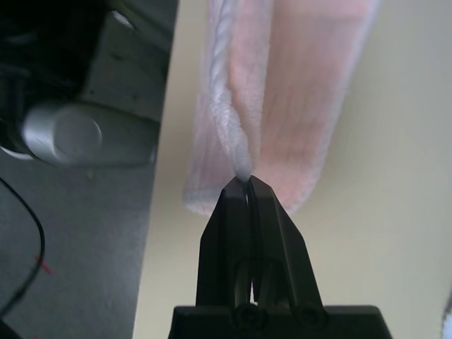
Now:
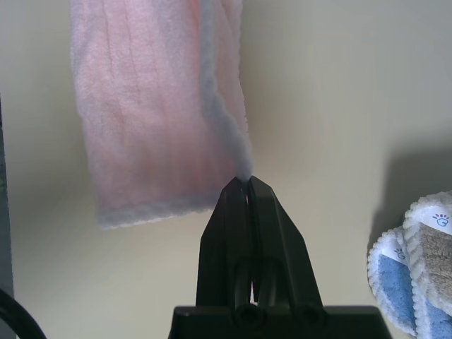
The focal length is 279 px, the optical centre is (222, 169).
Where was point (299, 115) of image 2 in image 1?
[393, 168]
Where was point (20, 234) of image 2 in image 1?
[154, 224]
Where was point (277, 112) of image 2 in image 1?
[373, 163]
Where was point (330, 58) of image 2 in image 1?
[431, 123]
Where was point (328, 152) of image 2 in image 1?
[415, 205]
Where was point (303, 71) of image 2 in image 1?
[403, 131]
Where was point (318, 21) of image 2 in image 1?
[424, 90]
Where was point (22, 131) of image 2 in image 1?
[172, 147]
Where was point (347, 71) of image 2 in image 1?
[446, 136]
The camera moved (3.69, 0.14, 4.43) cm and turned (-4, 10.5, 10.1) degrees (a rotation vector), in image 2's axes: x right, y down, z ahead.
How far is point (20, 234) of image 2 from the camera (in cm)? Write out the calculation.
Match in image 1: (154, 224)
Lens distortion: small
With the camera's turn undone = (154, 224) rotated by (4, -10.5, -10.1) degrees = (108, 223)
Parallax in x = 108 - 20 = 88 px
Pixels from centre = 108 - 222 = -114 px
Depth = (focal length * move right - pixels from centre * move ahead) / parallax = (279 * 3.69 - (-114) * 4.43) / 88 = (1029.51 - (-505.02)) / 88 = 1534.53 / 88 = 17.4 cm
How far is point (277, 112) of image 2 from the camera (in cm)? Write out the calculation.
Match in image 1: (373, 163)
Lens distortion: small
With the camera's turn undone = (373, 163) rotated by (4, -10.5, -10.1) degrees = (309, 124)
Parallax in x = 309 - 277 = 32 px
Pixels from centre = 309 - 222 = 87 px
Depth = (focal length * move right - pixels from centre * move ahead) / parallax = (279 * 3.69 - 87 * 4.43) / 32 = (1029.51 - 385.41) / 32 = 644.1 / 32 = 20.1 cm
